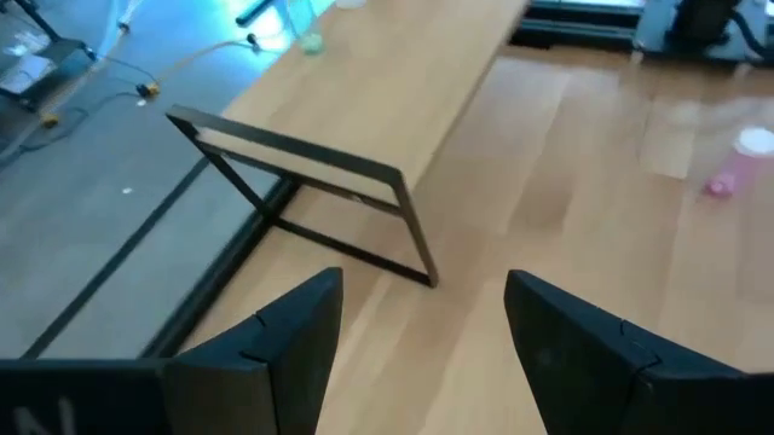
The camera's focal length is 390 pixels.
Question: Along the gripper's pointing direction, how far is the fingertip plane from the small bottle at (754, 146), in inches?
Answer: That'd be 8.8 in.

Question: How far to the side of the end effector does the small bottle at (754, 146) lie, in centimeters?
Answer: Roughly 28.7 cm right for the small bottle at (754, 146).

